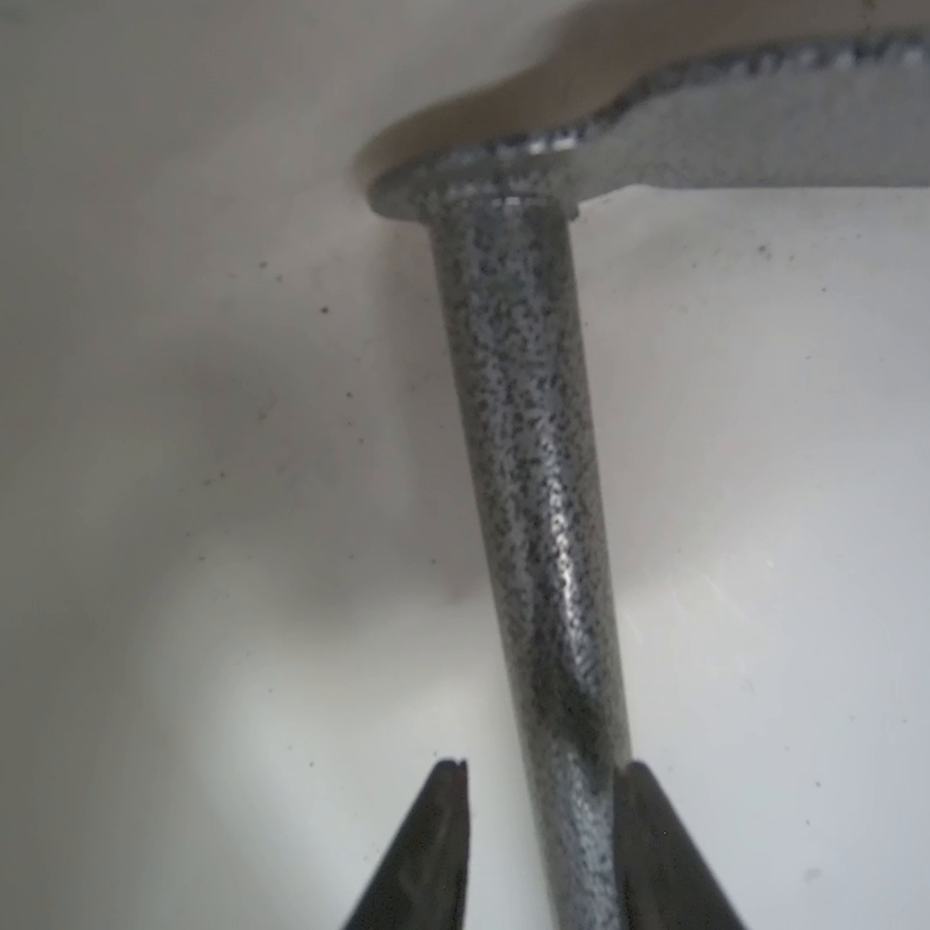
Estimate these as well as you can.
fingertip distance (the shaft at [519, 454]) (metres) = 0.050
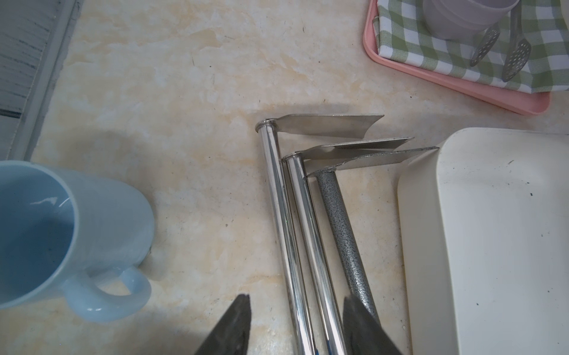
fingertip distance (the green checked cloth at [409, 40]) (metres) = 0.355
